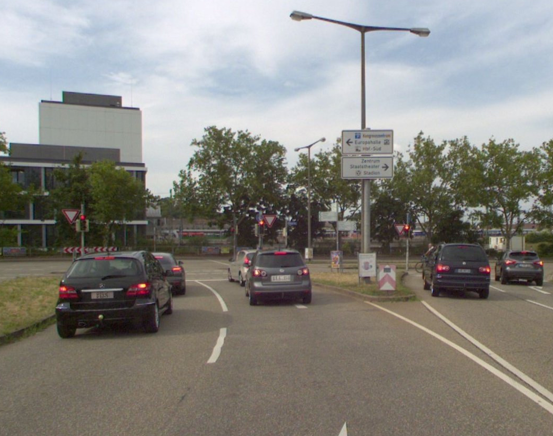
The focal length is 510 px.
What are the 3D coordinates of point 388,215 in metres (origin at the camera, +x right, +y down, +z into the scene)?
(13.42, -0.29, 59.29)

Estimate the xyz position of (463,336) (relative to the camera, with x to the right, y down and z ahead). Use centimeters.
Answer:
(330, 206, 855)

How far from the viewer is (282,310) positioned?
43.0ft

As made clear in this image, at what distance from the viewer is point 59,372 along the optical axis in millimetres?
7050

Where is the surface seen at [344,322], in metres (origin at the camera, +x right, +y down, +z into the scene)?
(1.49, 2.20, 10.66)

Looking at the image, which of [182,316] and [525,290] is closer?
[182,316]

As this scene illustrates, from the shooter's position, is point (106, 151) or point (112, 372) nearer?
point (112, 372)

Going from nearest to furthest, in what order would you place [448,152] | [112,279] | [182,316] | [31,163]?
[112,279], [182,316], [448,152], [31,163]

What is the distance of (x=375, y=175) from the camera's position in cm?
1858

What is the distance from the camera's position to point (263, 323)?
35.9 feet

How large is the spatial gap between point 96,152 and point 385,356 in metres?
70.6

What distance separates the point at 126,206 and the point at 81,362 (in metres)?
44.4

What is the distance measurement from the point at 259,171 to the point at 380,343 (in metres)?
42.6

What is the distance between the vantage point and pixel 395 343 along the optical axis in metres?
8.10

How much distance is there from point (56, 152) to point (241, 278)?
57.9 metres

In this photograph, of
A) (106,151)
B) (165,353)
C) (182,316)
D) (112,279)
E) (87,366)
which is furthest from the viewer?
(106,151)

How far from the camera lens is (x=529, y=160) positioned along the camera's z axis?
6361 centimetres

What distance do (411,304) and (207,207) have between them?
4291 cm

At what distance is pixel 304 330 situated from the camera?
9.73m

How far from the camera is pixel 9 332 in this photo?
33.0 feet

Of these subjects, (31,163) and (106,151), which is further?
(106,151)

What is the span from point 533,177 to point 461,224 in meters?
13.2

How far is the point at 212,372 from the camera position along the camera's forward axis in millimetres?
6542
